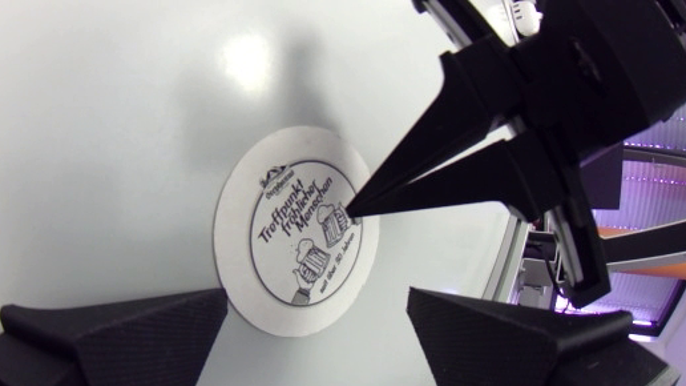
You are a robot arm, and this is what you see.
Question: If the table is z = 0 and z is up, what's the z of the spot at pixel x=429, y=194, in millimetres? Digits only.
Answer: 55

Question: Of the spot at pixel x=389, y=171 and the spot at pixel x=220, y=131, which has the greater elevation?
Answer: spot at pixel x=389, y=171

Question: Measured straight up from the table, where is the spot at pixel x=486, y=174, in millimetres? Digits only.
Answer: 78

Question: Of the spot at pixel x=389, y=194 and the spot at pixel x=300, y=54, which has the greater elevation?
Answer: spot at pixel x=389, y=194

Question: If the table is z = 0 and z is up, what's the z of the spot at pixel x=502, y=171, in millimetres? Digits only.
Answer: 84

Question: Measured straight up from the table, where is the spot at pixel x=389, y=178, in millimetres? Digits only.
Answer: 39

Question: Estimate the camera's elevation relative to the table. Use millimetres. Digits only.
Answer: 108

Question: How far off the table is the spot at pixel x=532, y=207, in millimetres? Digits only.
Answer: 95

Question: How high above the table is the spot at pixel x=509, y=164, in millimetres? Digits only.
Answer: 86

